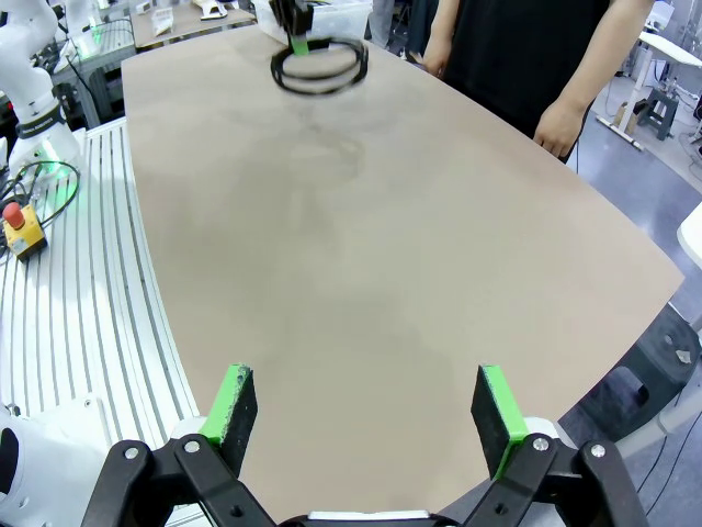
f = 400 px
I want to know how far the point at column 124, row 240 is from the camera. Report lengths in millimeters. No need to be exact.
620 mm
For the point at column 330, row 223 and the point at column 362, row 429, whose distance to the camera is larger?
the point at column 330, row 223
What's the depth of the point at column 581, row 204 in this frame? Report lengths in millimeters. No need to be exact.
495 mm
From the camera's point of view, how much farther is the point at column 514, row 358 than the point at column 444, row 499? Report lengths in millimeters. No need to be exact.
79 mm
